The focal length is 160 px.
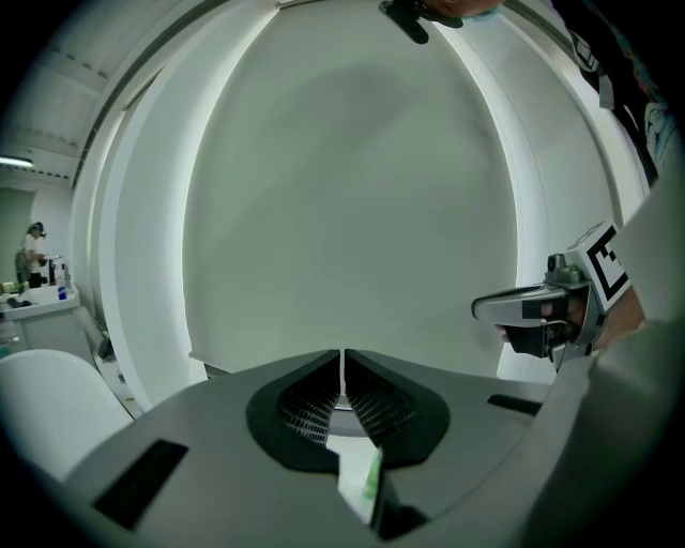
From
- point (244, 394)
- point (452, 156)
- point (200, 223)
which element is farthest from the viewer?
point (200, 223)

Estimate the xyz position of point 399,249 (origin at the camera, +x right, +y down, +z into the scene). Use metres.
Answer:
(0.094, -0.038, 0.260)

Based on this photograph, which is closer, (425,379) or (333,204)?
(425,379)

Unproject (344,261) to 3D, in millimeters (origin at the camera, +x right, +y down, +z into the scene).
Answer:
(1, -18, 268)

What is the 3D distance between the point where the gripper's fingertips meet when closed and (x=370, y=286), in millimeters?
165

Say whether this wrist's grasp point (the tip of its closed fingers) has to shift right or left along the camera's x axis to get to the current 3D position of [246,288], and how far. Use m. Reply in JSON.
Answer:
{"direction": "left", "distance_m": 0.196}

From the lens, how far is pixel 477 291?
0.25 metres

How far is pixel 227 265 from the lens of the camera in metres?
0.29

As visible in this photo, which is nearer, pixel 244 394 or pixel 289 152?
pixel 244 394

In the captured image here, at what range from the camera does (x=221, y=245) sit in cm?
28.4

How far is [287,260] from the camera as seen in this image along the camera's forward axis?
0.28m

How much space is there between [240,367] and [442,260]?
47.7 cm

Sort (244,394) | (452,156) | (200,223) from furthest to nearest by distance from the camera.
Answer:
(200,223)
(452,156)
(244,394)

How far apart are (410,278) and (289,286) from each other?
21.0 cm

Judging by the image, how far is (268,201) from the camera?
0.886ft

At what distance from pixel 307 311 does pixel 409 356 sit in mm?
205

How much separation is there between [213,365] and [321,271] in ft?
1.25

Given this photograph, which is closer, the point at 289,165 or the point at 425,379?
the point at 425,379

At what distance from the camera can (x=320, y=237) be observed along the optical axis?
26.8cm

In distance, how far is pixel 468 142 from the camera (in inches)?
9.06

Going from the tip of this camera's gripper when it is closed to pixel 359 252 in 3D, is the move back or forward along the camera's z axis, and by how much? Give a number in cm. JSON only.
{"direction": "forward", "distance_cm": 15.5}

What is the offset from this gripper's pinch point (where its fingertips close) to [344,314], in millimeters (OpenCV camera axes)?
(-7, 19, 164)

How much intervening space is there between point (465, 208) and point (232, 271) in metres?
0.46

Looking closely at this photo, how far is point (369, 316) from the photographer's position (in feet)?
0.89

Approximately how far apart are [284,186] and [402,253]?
0.795 ft

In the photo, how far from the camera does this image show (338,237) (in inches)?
10.46

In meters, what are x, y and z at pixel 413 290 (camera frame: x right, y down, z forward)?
(0.120, 0.031, 0.263)
